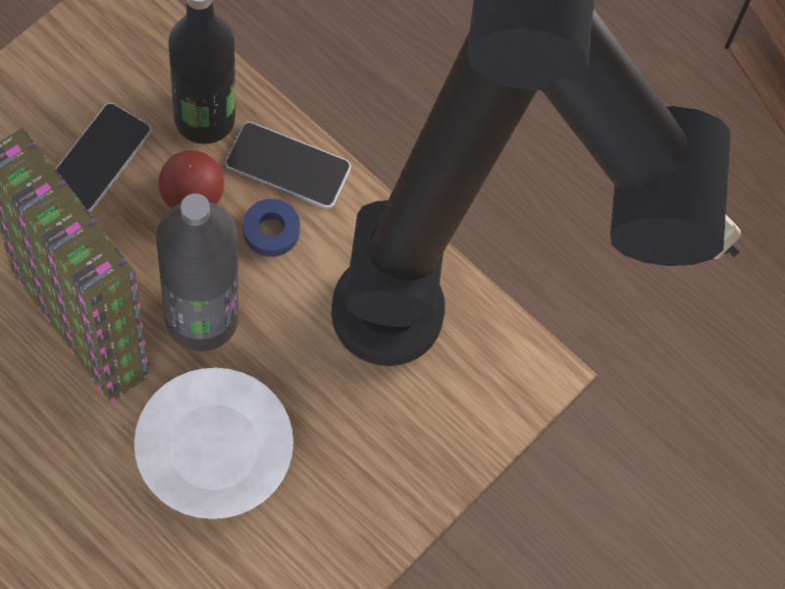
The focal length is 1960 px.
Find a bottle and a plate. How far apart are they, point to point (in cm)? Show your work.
Bottle: pixel (202, 74), depth ≈ 225.8 cm
Plate: pixel (213, 443), depth ≈ 227.3 cm
Gap across the image ≈ 42.5 cm
Depth gap = 227.3 − 225.8 = 1.5 cm
Total distance = √(gap across the image² + depth gap²) = √(42.5² + 1.5²) = 42.5 cm
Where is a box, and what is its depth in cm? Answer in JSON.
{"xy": [71, 268], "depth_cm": 200.7}
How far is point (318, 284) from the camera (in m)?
2.36
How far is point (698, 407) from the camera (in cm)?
329.3
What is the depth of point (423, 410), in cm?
231.0
